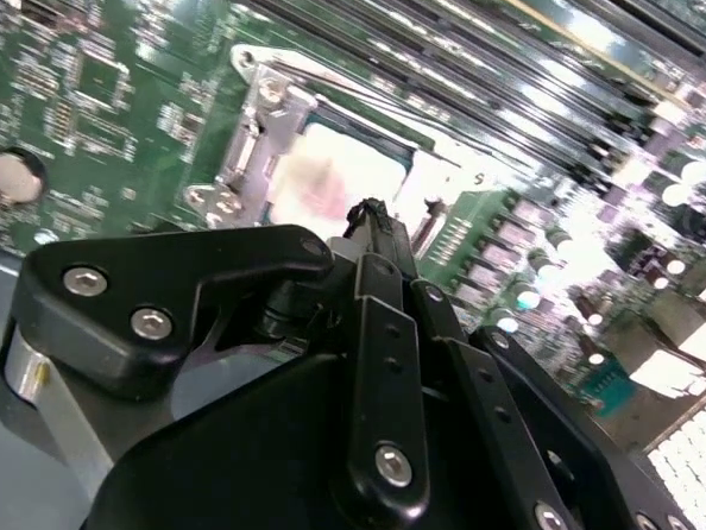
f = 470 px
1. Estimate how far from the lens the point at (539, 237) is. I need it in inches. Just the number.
7.6
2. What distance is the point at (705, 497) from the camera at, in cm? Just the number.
17.3
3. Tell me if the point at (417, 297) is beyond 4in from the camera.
yes
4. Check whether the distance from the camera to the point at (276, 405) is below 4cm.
no
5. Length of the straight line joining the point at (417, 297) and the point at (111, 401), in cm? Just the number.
7.7
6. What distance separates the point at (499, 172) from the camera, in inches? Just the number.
7.1
